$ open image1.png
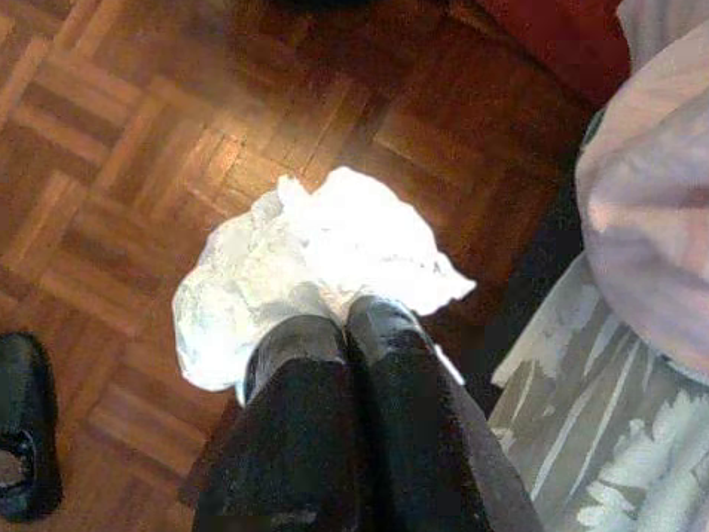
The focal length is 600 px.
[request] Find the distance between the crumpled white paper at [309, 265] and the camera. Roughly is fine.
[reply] 105 mm
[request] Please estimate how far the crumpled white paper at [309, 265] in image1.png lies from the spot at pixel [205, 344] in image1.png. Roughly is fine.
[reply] 24 mm
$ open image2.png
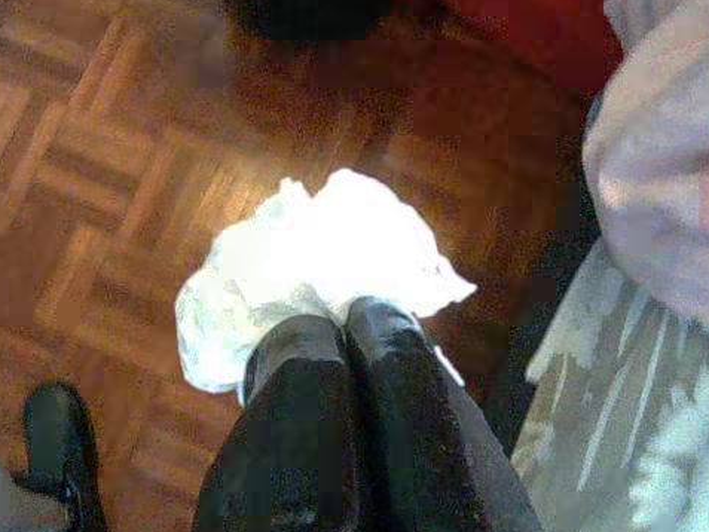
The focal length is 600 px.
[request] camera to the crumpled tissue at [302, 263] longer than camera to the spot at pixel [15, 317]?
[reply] no
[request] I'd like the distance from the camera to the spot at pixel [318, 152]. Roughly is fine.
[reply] 689 mm
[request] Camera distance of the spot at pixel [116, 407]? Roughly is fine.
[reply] 645 mm
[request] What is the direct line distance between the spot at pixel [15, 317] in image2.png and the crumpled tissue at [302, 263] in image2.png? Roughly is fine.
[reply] 672 mm
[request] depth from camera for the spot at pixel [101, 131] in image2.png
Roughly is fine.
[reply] 683 mm
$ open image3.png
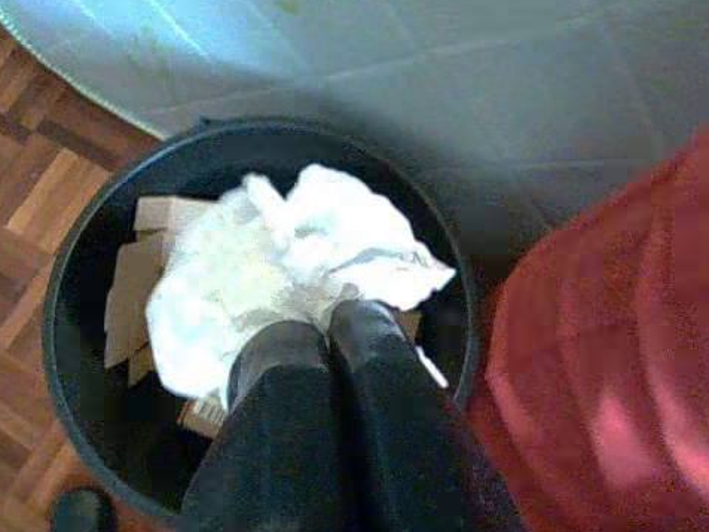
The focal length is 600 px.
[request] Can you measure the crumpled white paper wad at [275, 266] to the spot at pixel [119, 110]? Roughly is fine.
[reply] 684 mm
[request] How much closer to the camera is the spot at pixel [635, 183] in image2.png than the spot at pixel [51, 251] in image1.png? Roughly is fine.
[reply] 363 mm
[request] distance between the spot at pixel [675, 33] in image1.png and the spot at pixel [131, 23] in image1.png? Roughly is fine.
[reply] 562 mm
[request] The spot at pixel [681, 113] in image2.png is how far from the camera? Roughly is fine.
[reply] 254 mm
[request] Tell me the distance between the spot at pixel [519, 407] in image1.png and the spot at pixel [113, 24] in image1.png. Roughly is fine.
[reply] 605 mm
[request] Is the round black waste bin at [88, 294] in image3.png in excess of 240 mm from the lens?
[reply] yes
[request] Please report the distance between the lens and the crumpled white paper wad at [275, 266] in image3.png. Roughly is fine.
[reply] 112 mm
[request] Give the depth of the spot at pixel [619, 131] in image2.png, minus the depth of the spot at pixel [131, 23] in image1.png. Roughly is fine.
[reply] -383 mm
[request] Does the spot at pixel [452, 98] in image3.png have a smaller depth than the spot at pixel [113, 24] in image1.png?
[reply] yes
